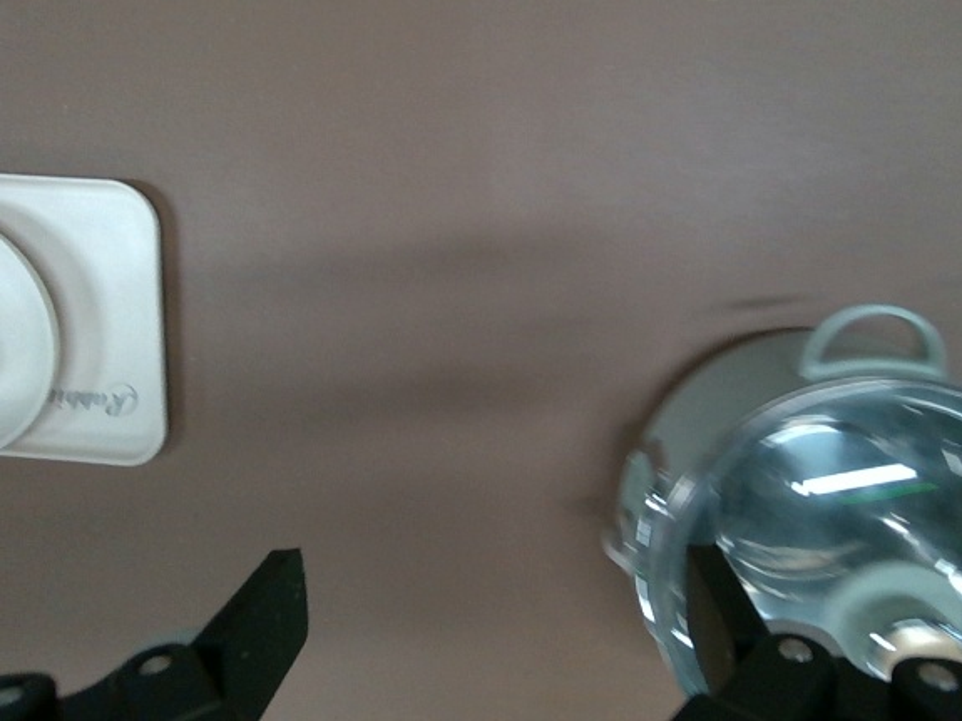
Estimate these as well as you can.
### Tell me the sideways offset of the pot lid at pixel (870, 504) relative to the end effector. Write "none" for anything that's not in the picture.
23.2 cm to the right

